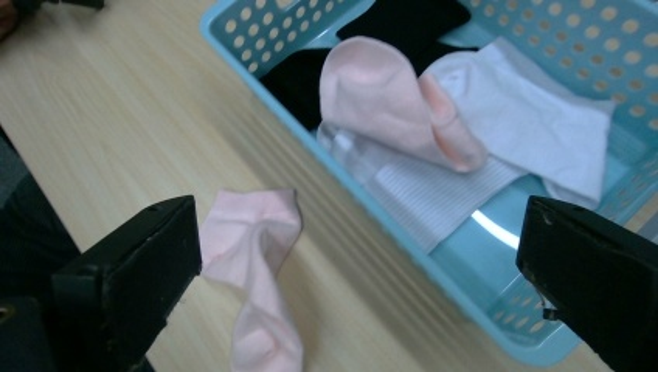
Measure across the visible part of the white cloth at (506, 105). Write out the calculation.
Actual size ≈ 13.8 cm
Opposite edges: (435, 63), (604, 162)
Size in the image = √((604 - 435)² + (162 - 63)²) = 196 px
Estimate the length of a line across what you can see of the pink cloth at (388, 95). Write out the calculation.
Actual size ≈ 11.5 cm
Opposite edges: (323, 70), (462, 124)
Size in the image = √((462 - 323)² + (124 - 70)²) = 149 px
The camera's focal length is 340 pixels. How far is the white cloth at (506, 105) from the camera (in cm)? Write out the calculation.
Distance = focal length · actual size / size in the image = 340 · 13.8 / 196 = 23.9 cm
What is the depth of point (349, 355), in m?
0.239
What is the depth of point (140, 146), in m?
0.310
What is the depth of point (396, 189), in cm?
25.3
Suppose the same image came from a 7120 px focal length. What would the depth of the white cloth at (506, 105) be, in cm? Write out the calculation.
Distance = focal length · actual size / size in the image = 7120 · 13.8 / 196 = 501.3 cm
